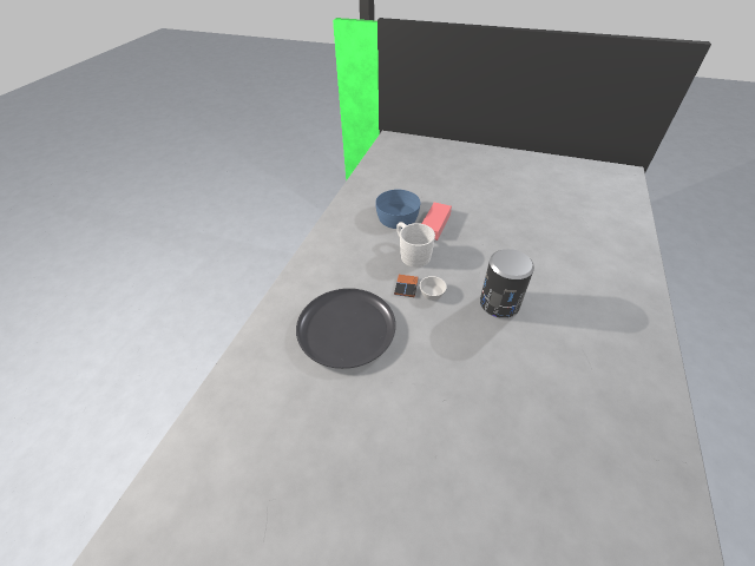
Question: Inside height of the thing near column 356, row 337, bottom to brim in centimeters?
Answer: 1.3 centimetres

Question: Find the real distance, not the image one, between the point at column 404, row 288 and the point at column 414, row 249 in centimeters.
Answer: 8.0 centimetres

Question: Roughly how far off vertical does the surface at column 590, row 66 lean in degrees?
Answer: 0°

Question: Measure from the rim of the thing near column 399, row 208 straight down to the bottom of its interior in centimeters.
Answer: 3.8 centimetres

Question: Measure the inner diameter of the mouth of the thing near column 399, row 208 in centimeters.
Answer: 10.0 centimetres

